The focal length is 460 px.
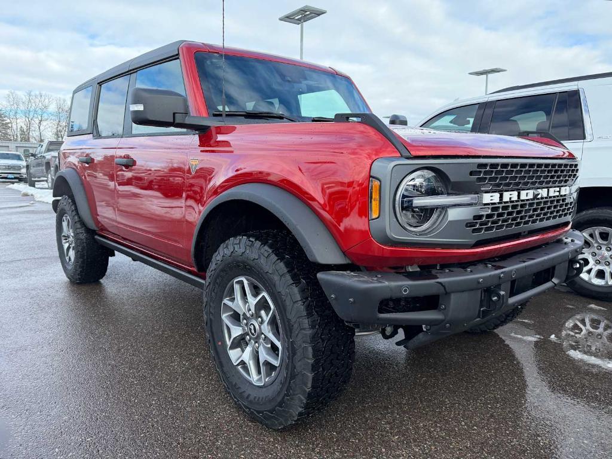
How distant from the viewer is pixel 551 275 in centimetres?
236

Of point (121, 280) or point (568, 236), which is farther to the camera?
point (121, 280)

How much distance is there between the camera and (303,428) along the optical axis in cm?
222

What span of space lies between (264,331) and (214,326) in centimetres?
39

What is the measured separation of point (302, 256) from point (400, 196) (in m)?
0.56

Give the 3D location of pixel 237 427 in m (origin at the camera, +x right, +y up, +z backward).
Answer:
(-0.33, -0.96, -2.24)

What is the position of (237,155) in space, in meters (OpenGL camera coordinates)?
(-0.34, 0.37, -2.32)

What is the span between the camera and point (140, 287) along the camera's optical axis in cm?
462

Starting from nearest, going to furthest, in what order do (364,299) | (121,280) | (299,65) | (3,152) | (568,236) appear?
(364,299) → (568,236) → (299,65) → (121,280) → (3,152)

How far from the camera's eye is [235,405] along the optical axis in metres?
2.41

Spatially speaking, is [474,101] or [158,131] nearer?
[158,131]

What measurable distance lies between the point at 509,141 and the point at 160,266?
2.33 m

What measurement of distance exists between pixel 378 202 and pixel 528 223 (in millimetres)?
938

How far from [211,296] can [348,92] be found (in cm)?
202

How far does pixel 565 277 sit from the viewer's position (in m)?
2.45

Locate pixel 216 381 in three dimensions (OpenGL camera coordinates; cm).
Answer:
(-52, -88, -268)

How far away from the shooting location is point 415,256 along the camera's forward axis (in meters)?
1.84

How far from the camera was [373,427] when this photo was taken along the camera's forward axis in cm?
224

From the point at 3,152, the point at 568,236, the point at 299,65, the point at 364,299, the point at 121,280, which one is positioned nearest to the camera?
the point at 364,299

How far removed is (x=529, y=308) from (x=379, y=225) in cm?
292

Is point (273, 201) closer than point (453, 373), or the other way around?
point (273, 201)

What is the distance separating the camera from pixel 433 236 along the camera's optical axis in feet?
6.01

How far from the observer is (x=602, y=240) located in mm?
4246
